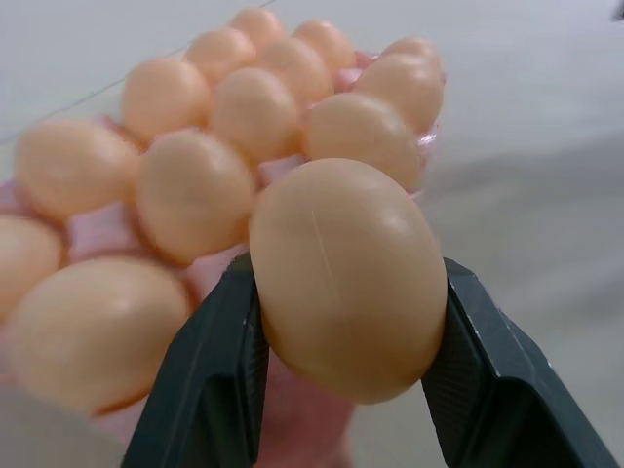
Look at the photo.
Looking at the spot at (457,427) and the spot at (169,86), the one further back is the spot at (169,86).
The spot at (160,378) and the spot at (169,86) are 11.8 centimeters apart.
Measured point to point, the spot at (75,163) and the spot at (398,214) are 10.8 centimeters apart.
